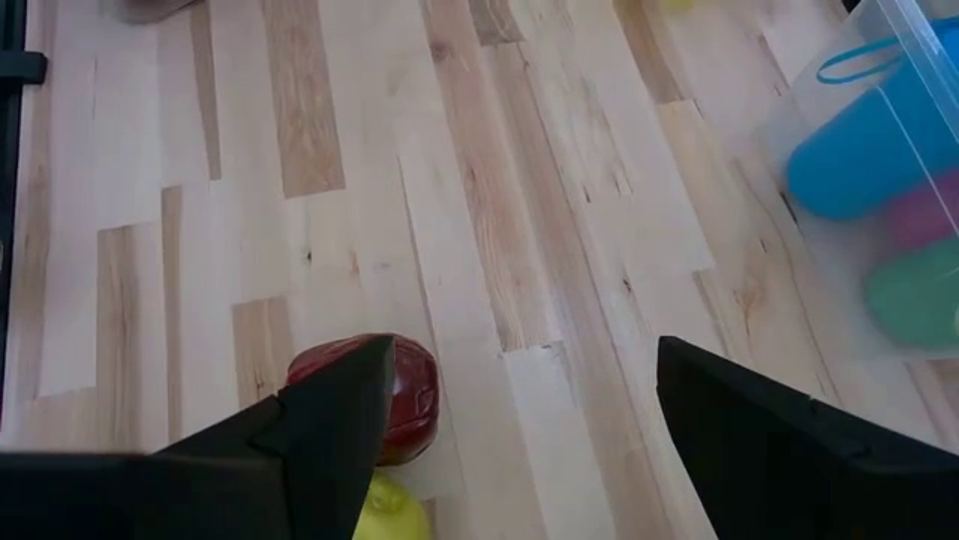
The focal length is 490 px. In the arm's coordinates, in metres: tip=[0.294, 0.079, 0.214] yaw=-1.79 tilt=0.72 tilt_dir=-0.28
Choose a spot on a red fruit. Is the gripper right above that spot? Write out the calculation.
Red fruit: at (414, 410)
Where the gripper would land: (477, 420)
Error right in the picture ≈ -0.037 m
Error up in the picture ≈ 0.001 m
Picture right, in the arm's axes = (cos(yaw), sin(yaw)) = (cos(-1.79), sin(-1.79)) = (-0.217, -0.976)
Picture up, in the arm's axes = (-sin(yaw), cos(yaw)) = (0.976, -0.217)
Move = error right × picture right + error up × picture up = -0.037 × (-0.217, -0.976) + 0.001 × (0.976, -0.217) = (0.009, 0.036) m
Target = tip + move = (0.294, 0.079) + (0.009, 0.036) = (0.303, 0.115) m
Distance to move = √(0.009² + 0.036²) = 0.037 m
Lined up (within 0.02 m)? 0.037 ≥ 0.02, so no
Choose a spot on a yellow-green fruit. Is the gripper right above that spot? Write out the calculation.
Yellow-green fruit: at (391, 516)
Where the gripper would land: (477, 420)
Error right in the picture ≈ -0.047 m
Error up in the picture ≈ -0.051 m
Picture right, in the arm's axes = (cos(yaw), sin(yaw)) = (cos(-1.79), sin(-1.79)) = (-0.217, -0.976)
Picture up, in the arm's axes = (-sin(yaw), cos(yaw)) = (0.976, -0.217)
Move = error right × picture right + error up × picture up = -0.047 × (-0.217, -0.976) + (-0.051) × (0.976, -0.217) = (-0.040, 0.057) m
Target = tip + move = (0.294, 0.079) + (-0.040, 0.057) = (0.254, 0.136) m
Distance to move = √((-0.040)² + 0.057²) = 0.070 m
Lined up (within 0.02 m)? 0.070 ≥ 0.02, so no
